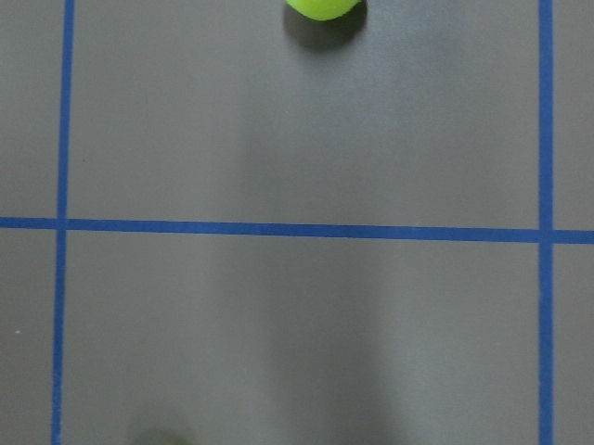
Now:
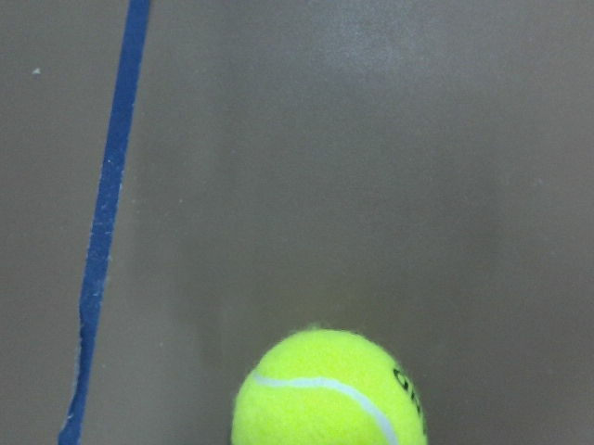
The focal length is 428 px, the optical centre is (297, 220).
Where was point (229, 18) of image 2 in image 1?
[98, 297]
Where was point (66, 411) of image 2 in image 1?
out of view
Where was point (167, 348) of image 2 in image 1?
out of view
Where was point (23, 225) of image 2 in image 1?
[16, 410]
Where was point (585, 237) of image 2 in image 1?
[290, 399]
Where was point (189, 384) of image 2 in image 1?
out of view
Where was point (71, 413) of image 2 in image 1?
out of view
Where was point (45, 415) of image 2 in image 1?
out of view
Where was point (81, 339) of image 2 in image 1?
out of view
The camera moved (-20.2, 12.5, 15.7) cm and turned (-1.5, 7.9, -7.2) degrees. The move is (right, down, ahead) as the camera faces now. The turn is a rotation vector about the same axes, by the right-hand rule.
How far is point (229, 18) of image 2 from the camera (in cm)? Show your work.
Match in image 1: (98, 297)
Lens distortion: small
Without the rotation = (98, 297) rotated by (1.5, -7.9, 7.2) degrees = (14, 260)
Disparity in y = 260 - 18 = 242 px
Pixels from centre = 260 - 220 = 40 px
Depth = (focal length * move down - pixels from centre * move ahead) / disparity = (428 * 12.5 - 40 * 15.7) / 242 = (5350 - 628) / 242 = 4722 / 242 = 19.5 cm
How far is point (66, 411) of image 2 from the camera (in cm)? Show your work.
Match in image 1: out of view, so can't triangulate
Depth by eye: about 19.5 cm
